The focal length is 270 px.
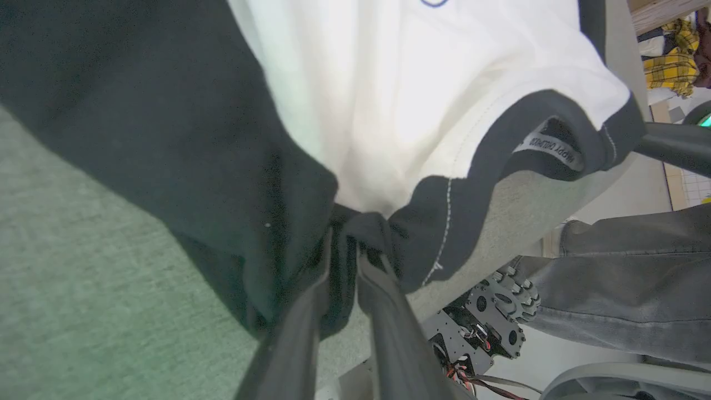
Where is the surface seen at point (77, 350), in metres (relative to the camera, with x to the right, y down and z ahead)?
(-0.082, 0.047, 0.076)

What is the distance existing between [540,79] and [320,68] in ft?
0.409

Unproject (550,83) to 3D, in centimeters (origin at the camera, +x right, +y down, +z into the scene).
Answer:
(10.9, -6.1, 14.8)

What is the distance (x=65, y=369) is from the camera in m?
0.073

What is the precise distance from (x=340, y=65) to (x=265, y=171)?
0.049 m

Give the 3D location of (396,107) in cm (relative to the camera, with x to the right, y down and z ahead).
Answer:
(1.9, -3.9, 12.5)

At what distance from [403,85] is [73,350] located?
0.151 m

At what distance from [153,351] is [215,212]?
0.050 m

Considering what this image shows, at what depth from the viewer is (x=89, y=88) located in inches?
2.99

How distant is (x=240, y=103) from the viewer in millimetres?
94

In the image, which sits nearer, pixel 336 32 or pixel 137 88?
pixel 137 88

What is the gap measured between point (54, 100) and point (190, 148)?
1.45 inches

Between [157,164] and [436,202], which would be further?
[436,202]

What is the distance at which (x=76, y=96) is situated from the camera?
0.075 meters

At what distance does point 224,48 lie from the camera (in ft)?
0.290

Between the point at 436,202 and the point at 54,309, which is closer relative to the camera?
the point at 54,309

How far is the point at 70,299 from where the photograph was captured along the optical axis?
0.076m

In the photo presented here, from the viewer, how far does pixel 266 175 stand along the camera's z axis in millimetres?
98

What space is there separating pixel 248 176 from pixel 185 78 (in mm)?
37

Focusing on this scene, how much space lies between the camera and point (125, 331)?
8.3 cm

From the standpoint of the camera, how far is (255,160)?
0.317 ft
